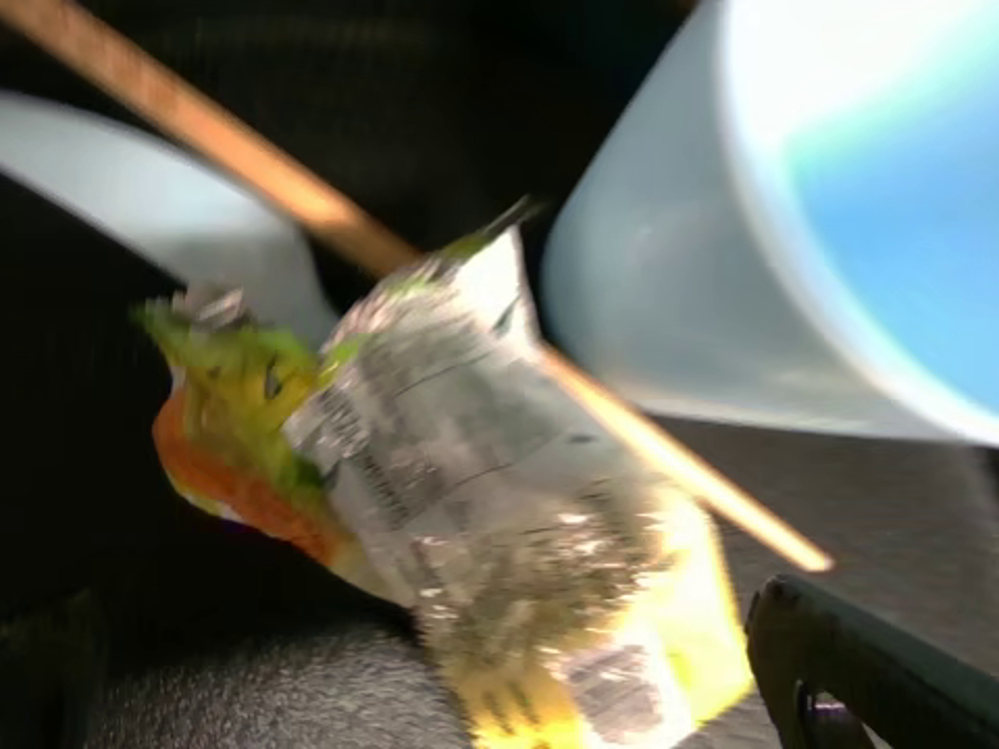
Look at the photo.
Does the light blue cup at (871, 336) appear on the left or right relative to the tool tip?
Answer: right
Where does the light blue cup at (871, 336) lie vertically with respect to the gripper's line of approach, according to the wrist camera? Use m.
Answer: up 0.045
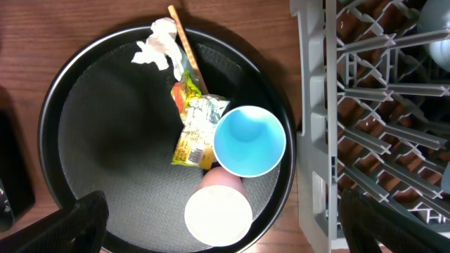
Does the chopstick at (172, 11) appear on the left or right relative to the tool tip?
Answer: left
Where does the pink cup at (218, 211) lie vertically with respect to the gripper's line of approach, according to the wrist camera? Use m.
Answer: down 0.124
